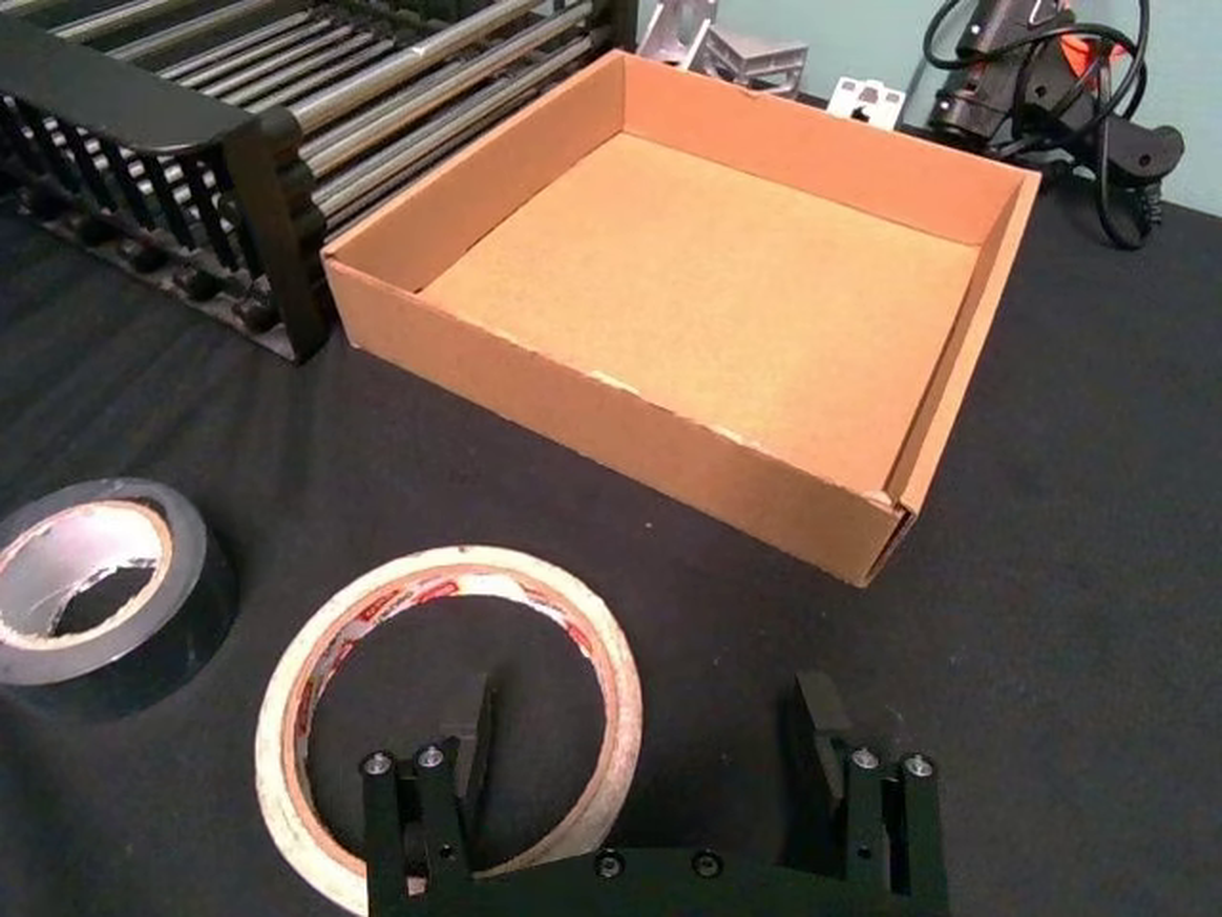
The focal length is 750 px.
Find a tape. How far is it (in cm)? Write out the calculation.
Pixel: (96, 530)
Endpoints: (117, 480), (117, 715)
Apparent size = 715 − 480 = 235 px
Real size ≈ 6.2 cm
Depth = focal length × real size / apparent size = 750 × 6.2 / 235 = 19.8 cm
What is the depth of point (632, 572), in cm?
22.1
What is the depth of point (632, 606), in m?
0.214
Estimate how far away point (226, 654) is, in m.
0.199
